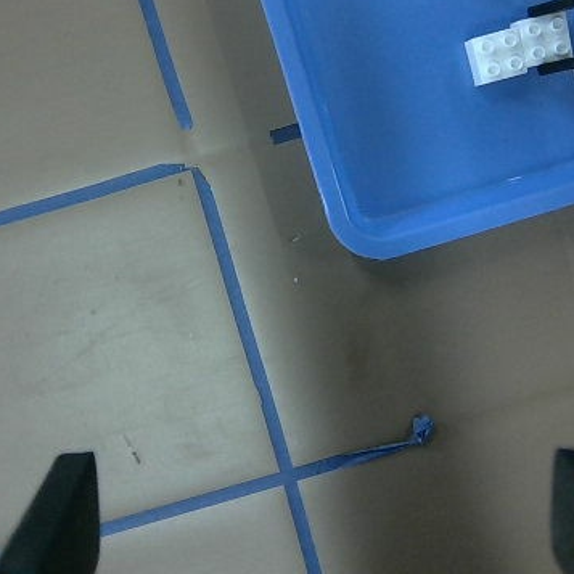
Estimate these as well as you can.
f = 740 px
**Looking at the gripper, is the tray near x=478, y=219 off to its left or its right?**
From what I can see, right.

**Is the tray near x=478, y=219 still farther away than 44 cm along the line the tool tip is pointing?**
no

